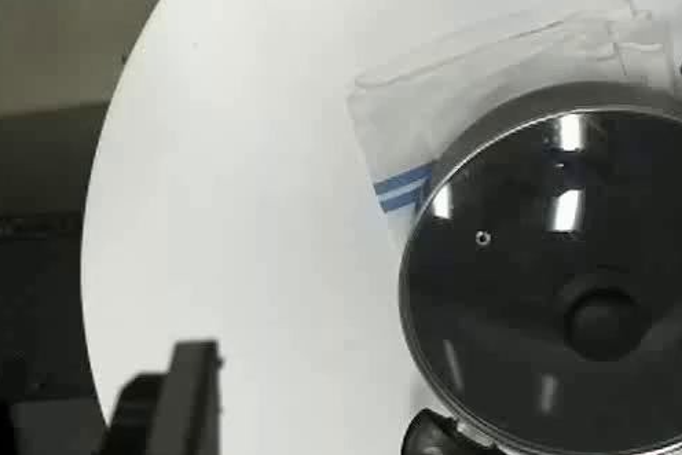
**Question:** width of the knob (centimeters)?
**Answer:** Side to side, the width of the knob is about 4.4 centimeters.

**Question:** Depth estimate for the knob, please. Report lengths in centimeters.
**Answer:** From the lens, the knob is about 59.4 centimeters away.

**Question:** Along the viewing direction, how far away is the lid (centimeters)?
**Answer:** Relative to the camera, the lid sits at a depth of 61.8 centimeters.

